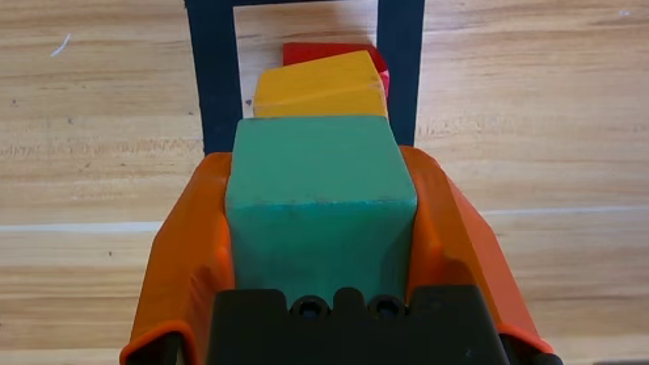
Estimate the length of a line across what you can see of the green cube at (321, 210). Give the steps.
Physical size ≈ 4.2 cm
Edges: (226, 210), (414, 210)
Size in pixels = 414 - 226 = 188 px
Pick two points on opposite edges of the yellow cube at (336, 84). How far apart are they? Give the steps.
Physical size ≈ 4.2 cm
Edges: (258, 84), (382, 84)
Size in pixels = 382 - 258 = 124 px
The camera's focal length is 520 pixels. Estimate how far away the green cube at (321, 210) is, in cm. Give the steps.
Depth = focal length * physical size / size in pixels = 520 * 4.2 / 188 = 11.6 cm
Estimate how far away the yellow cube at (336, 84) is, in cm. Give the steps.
Depth = focal length * physical size / size in pixels = 520 * 4.2 / 124 = 17.6 cm
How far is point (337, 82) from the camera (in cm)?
16.9
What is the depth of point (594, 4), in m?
0.219
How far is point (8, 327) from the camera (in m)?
0.307
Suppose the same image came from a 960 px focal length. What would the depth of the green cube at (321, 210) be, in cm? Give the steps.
Depth = focal length * physical size / size in pixels = 960 * 4.2 / 188 = 21.4 cm
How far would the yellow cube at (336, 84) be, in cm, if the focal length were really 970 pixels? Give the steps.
Depth = focal length * physical size / size in pixels = 970 * 4.2 / 124 = 32.9 cm
